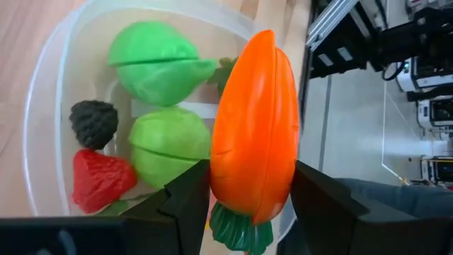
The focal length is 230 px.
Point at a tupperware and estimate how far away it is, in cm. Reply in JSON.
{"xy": [52, 84], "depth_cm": 13.9}
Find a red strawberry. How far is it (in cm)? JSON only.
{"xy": [99, 179], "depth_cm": 11.8}
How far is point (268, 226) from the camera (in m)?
0.104
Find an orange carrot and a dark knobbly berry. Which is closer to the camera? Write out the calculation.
Orange carrot: pixel (253, 121), depth ≈ 8.6 cm
Dark knobbly berry: pixel (93, 122), depth ≈ 12.1 cm
Compare the depths: 8.6 < 12.1
Answer: orange carrot
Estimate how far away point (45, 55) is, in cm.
14.3
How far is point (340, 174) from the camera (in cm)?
222.9
